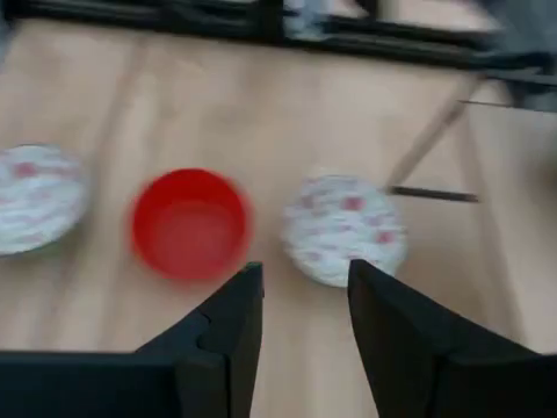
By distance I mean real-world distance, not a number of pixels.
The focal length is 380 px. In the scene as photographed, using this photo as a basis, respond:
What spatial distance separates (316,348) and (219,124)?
288 millimetres

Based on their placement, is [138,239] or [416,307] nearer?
[416,307]

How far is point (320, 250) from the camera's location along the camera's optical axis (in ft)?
1.318

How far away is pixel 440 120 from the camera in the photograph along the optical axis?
521 millimetres

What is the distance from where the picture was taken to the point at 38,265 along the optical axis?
1.177 ft

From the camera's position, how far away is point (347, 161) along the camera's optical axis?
0.467m

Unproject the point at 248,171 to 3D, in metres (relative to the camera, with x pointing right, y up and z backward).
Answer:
(-0.035, 0.045, -0.443)

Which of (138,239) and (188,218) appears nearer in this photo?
(138,239)

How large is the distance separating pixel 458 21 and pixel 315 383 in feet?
1.969

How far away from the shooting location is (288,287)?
1.252 feet

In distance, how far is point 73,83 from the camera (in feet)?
1.557

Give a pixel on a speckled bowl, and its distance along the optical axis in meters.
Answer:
(344, 226), 0.414 meters

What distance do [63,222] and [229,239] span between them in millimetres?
173

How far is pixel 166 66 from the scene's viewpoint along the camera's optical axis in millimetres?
507

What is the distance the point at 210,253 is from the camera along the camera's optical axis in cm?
38.6

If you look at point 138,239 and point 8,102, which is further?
point 8,102

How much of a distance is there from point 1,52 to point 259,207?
1.353 ft

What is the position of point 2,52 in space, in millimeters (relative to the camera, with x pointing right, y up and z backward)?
(-371, 210, -486)
